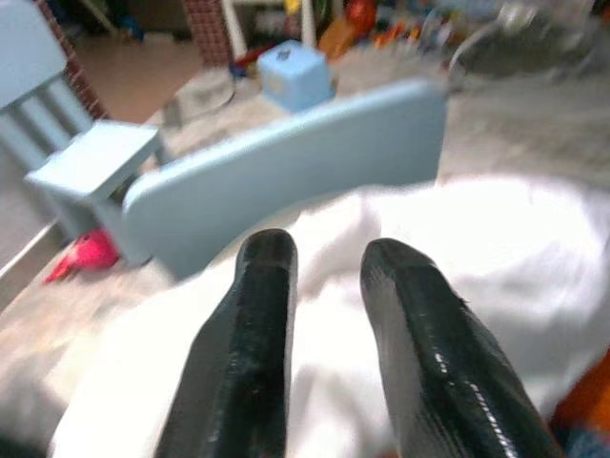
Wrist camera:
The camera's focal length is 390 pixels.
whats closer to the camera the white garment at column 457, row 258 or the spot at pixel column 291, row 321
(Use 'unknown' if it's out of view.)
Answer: The spot at pixel column 291, row 321.
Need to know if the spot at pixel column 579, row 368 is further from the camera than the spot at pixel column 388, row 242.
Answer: Yep.
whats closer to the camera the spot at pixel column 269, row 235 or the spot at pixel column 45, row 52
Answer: The spot at pixel column 269, row 235.
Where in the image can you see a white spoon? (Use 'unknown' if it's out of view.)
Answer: unknown
